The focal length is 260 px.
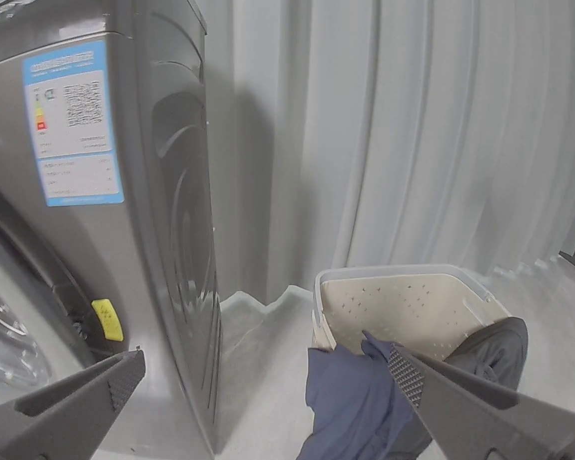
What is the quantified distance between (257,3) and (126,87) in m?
0.61

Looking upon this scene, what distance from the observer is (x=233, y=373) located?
0.66m

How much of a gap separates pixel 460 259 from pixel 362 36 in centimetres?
92.1

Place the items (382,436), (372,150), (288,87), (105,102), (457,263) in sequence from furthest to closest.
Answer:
(457,263) → (372,150) → (288,87) → (382,436) → (105,102)

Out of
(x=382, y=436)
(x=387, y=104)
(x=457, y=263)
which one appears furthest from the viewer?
(x=457, y=263)

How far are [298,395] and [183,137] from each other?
26.04 inches

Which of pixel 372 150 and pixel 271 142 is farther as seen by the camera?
pixel 372 150

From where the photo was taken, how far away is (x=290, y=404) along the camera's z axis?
1.950ft

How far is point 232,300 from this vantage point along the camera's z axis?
91.5 centimetres

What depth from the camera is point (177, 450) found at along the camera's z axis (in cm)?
38.5

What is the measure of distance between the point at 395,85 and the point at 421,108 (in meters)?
0.10

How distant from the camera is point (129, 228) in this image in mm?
172

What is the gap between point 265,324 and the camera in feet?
2.76

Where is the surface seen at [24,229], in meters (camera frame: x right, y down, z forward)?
(-0.215, 0.001, 0.151)

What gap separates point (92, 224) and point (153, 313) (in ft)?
0.32

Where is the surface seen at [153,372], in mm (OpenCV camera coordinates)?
(-151, 166, 253)

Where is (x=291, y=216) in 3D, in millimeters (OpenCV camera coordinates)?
(13, -43, 811)

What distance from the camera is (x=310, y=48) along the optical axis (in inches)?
25.18

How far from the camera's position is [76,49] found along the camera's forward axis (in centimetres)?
10.8

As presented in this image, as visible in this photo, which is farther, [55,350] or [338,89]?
[338,89]

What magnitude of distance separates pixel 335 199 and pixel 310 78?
1.190ft

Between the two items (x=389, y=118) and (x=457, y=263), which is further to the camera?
(x=457, y=263)

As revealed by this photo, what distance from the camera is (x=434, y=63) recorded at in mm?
689
